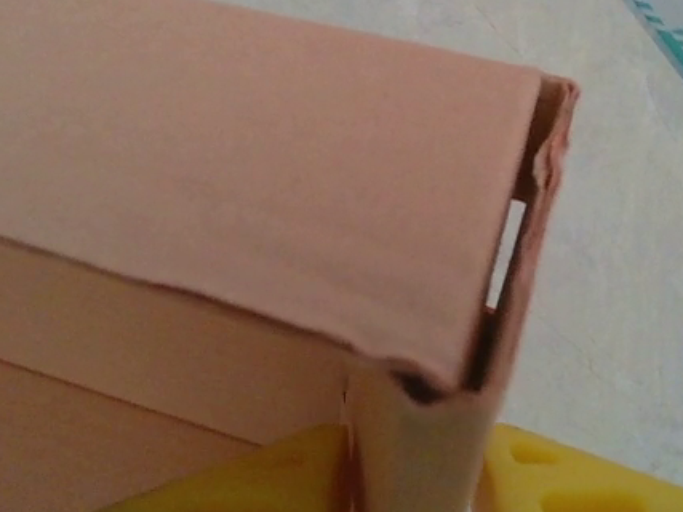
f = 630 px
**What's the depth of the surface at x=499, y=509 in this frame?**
I'd estimate 6.7 cm.

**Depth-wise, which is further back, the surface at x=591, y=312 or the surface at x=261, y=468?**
The surface at x=591, y=312 lies farther out.

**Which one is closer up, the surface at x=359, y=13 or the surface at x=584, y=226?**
It looks like the surface at x=359, y=13 is nearer.

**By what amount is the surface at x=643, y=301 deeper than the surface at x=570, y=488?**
About 27.8 cm.

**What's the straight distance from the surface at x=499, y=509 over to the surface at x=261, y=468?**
It's about 2.9 cm.

